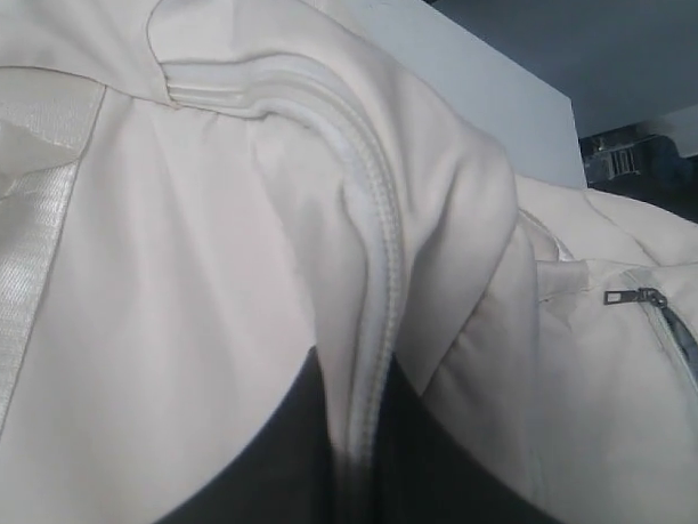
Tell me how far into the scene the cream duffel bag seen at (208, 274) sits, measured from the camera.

0.218 metres

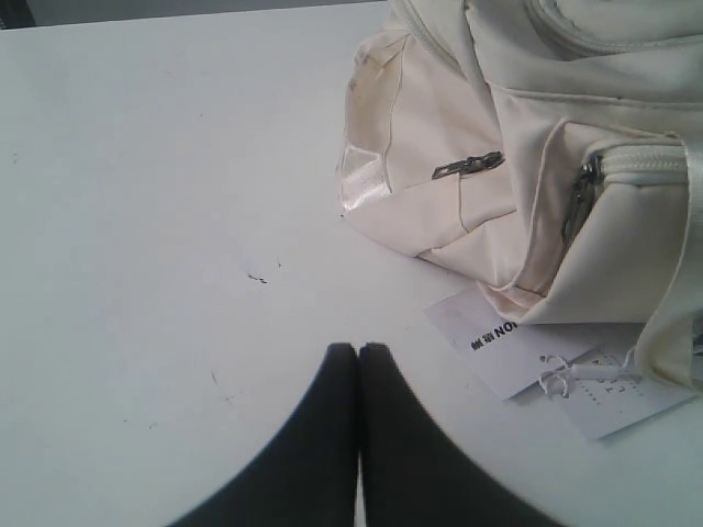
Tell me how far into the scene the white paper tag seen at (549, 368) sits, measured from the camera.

0.281 metres

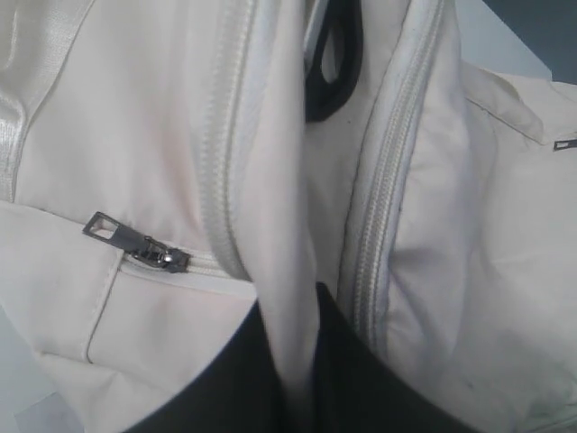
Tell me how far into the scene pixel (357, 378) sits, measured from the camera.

0.073 metres

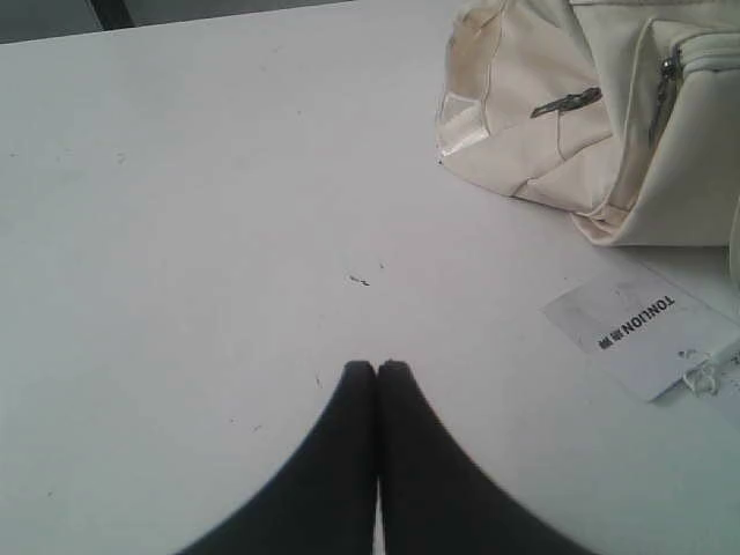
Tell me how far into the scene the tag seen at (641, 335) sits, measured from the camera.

0.273 metres

